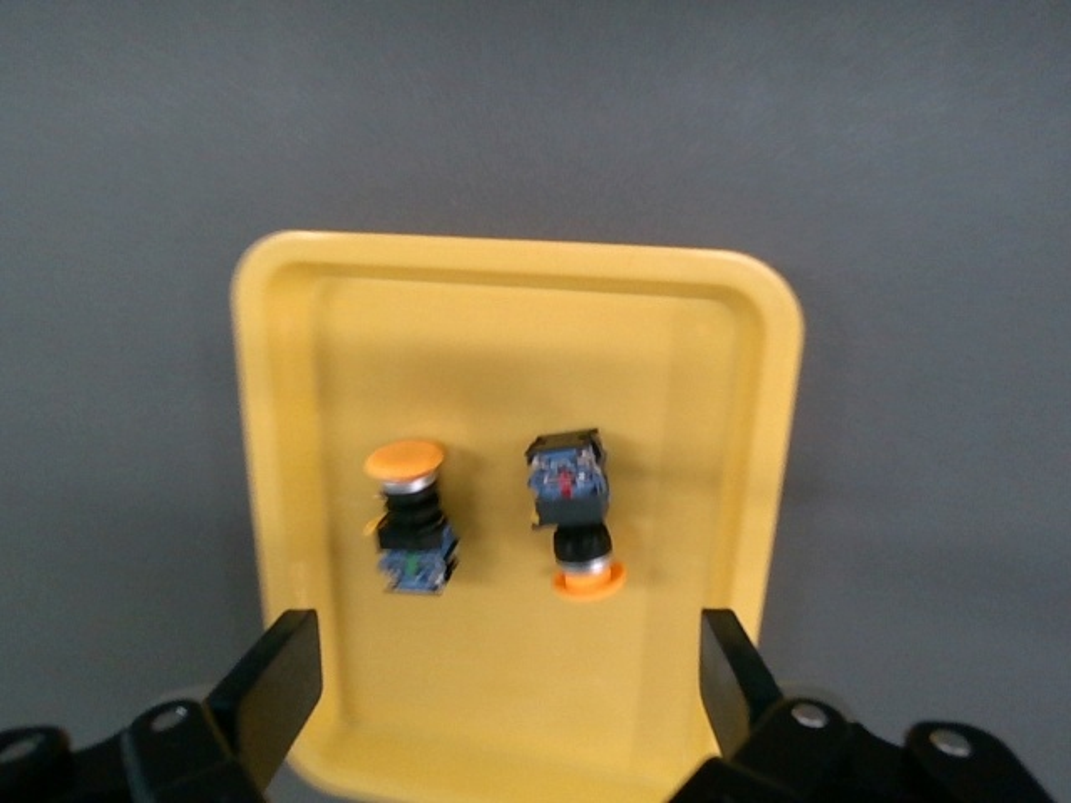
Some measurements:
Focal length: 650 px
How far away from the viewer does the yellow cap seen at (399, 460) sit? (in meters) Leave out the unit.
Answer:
0.329
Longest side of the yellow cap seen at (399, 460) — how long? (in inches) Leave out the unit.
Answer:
1.6
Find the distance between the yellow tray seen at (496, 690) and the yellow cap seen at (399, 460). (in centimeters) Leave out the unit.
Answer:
16.0
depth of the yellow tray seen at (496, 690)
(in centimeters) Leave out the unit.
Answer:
38.6
